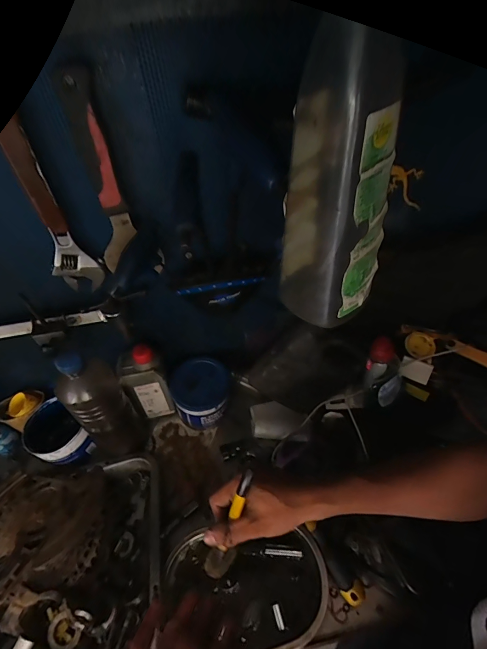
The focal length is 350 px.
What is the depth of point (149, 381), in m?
0.591
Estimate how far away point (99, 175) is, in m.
0.385
